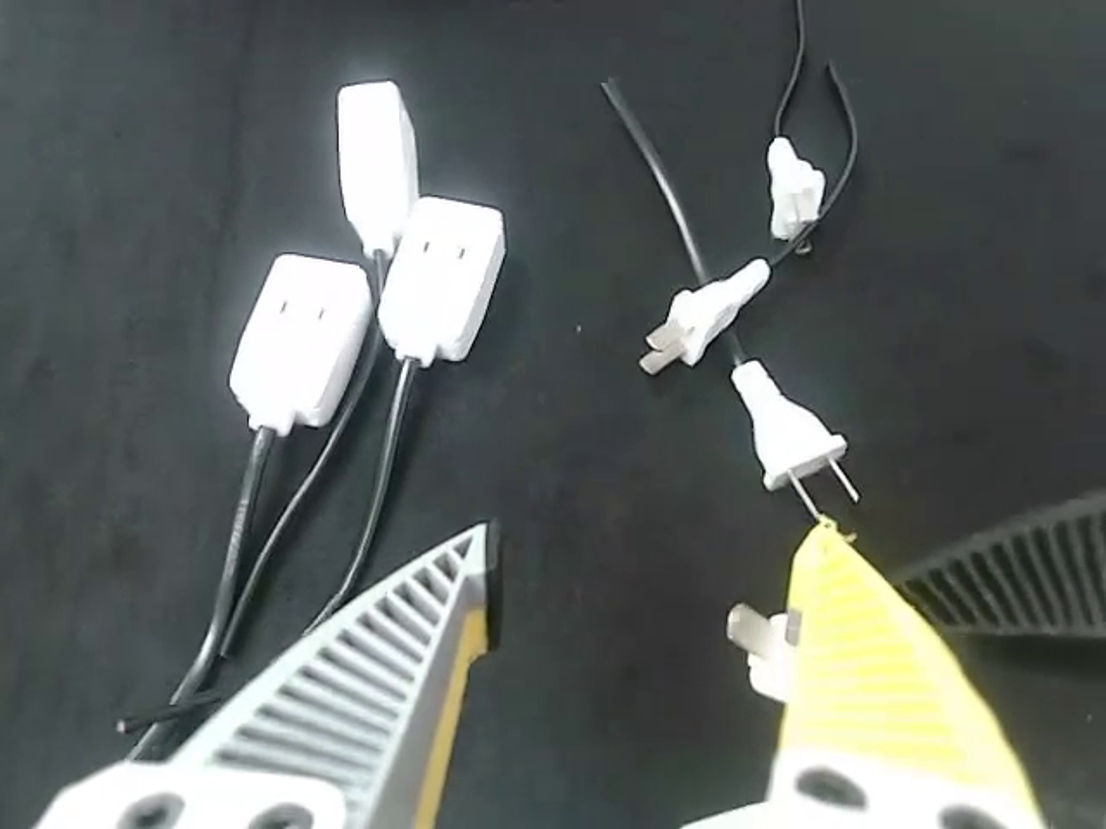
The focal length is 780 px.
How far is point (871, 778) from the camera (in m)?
0.077
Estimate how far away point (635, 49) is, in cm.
31.0
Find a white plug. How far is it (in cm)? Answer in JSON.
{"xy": [308, 320], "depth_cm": 23.3}
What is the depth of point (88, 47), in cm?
30.7
